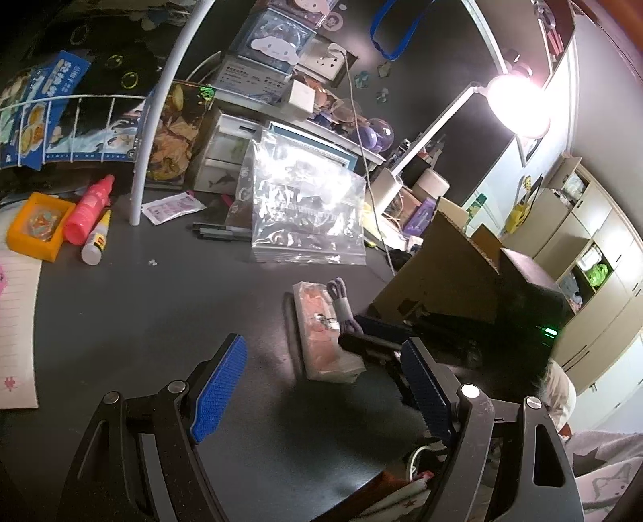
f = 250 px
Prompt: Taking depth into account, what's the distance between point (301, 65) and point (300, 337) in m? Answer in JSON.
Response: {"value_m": 0.515}

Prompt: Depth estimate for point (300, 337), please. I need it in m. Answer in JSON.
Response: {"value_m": 0.243}

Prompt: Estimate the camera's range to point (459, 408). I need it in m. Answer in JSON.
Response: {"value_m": 0.066}

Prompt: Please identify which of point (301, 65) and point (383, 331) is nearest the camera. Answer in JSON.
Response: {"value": "point (383, 331)"}

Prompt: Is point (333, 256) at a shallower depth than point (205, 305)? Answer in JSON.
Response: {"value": false}

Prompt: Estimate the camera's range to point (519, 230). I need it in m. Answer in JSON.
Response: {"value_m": 2.033}

